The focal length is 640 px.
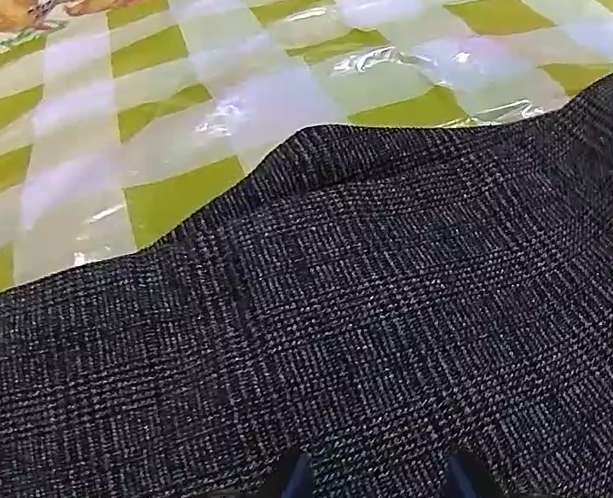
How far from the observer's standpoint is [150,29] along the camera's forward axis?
0.48 meters

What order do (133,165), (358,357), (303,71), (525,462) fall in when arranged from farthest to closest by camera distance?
(303,71)
(133,165)
(358,357)
(525,462)

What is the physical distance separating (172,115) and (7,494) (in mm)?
233

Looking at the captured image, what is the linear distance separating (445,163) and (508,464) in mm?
127

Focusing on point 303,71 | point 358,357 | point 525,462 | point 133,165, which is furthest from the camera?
point 303,71

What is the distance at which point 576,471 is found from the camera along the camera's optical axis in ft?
0.48

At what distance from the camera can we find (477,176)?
23.6 cm

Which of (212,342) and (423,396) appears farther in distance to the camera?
(212,342)

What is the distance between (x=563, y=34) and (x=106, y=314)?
12.31 inches

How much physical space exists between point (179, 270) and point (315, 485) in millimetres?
91

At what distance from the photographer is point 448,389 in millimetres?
172

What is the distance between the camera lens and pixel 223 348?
0.626ft

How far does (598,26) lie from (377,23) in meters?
0.14

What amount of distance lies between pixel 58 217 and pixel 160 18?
27.5 centimetres

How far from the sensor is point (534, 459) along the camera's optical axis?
0.503 ft

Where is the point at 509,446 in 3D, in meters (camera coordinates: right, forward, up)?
(0.054, 0.157, -0.052)

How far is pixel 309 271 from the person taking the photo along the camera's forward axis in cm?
20.7

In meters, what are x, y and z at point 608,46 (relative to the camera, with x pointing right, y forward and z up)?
(0.179, 0.343, 0.128)

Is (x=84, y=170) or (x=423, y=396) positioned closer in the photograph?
(x=423, y=396)

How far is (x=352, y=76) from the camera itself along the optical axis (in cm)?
33.6

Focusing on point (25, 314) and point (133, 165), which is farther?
point (133, 165)

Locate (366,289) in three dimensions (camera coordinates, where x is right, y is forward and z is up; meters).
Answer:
(0.019, 0.200, -0.013)

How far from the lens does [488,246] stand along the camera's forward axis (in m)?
0.21
